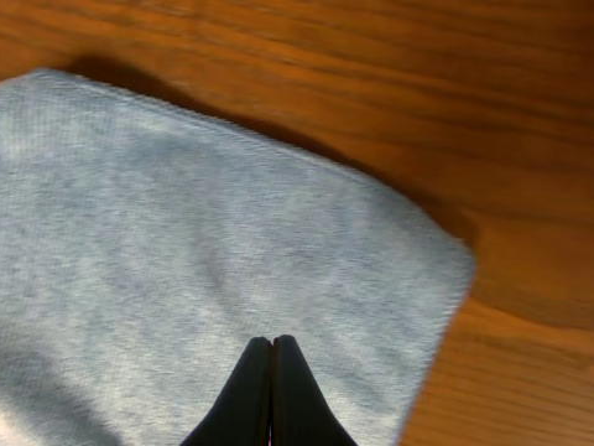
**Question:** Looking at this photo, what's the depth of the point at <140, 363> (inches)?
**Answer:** 6.3 inches

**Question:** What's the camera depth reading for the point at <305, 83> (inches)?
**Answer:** 5.5 inches

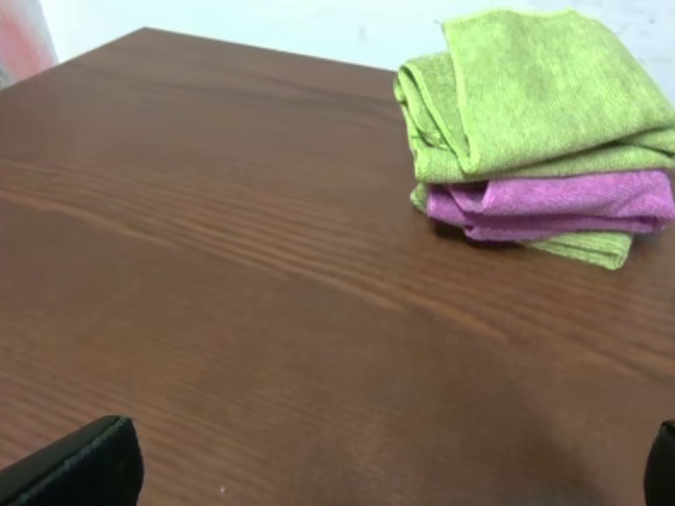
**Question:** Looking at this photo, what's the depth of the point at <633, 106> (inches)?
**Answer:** 11.9 inches

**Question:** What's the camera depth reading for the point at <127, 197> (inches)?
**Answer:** 16.9 inches

